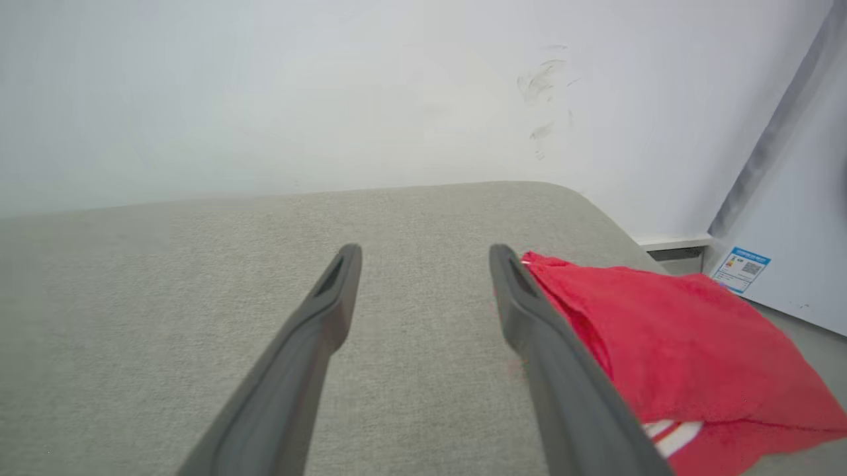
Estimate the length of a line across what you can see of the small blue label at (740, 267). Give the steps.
Real span ~ 8.1 cm
Edge pixels: (727, 256), (755, 279)
Span in pixels = sqrt((755 - 727)**2 + (279 - 256)**2) = 36 px
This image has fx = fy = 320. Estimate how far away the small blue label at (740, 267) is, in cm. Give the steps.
Depth = focal length * real span / span in pixels = 320 * 8.1 / 36 = 72.0 cm
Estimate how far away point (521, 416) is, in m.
0.206
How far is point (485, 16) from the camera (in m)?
0.508
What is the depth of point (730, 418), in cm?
19.1
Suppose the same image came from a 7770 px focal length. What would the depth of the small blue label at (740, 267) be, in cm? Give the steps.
Depth = focal length * real span / span in pixels = 7770 * 8.1 / 36 = 1748.2 cm
